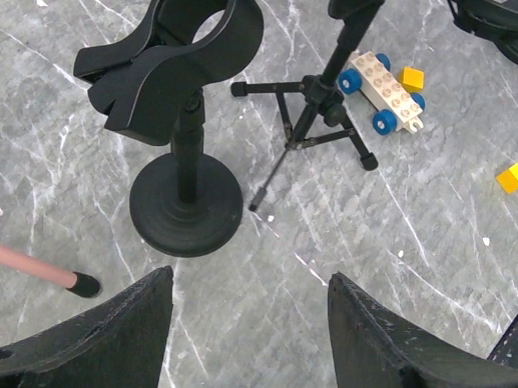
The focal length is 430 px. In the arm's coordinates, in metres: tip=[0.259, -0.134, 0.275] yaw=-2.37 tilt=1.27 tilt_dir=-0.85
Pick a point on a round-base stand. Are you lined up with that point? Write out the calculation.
Round-base stand: pixel (187, 230)
Going straight down, the gripper lands at: (214, 354)
Error right in the picture ≈ -0.032 m
Error up in the picture ≈ 0.111 m
Picture right, in the arm's axes = (cos(yaw), sin(yaw)) = (cos(-2.37), sin(-2.37)) = (-0.717, -0.697)
Picture up, in the arm's axes = (-sin(yaw), cos(yaw)) = (0.697, -0.717)
Move = error right · picture right + error up · picture up = -0.032 · (-0.717, -0.697) + 0.111 · (0.697, -0.717) = (0.100, -0.057) m
Goal = tip + move = (0.259, -0.134) + (0.100, -0.057) = (0.359, -0.191) m
Distance to move = √(0.100² + (-0.057)²) = 0.115 m
Lined up (within 0.02 m)? 0.115 ≥ 0.02, so no
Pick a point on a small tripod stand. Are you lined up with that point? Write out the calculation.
Small tripod stand: pixel (317, 86)
Going straight down, the gripper lands at: (214, 354)
Error right in the picture ≈ 0.076 m
Error up in the picture ≈ 0.227 m
Picture right, in the arm's axes = (cos(yaw), sin(yaw)) = (cos(-2.37), sin(-2.37)) = (-0.717, -0.697)
Picture up, in the arm's axes = (-sin(yaw), cos(yaw)) = (0.697, -0.717)
Move = error right · picture right + error up · picture up = 0.076 · (-0.717, -0.697) + 0.227 · (0.697, -0.717) = (0.104, -0.216) m
Goal = tip + move = (0.259, -0.134) + (0.104, -0.216) = (0.363, -0.350) m
Distance to move = √(0.104² + (-0.216)²) = 0.240 m
Lined up (within 0.02 m)? 0.240 ≥ 0.02, so no
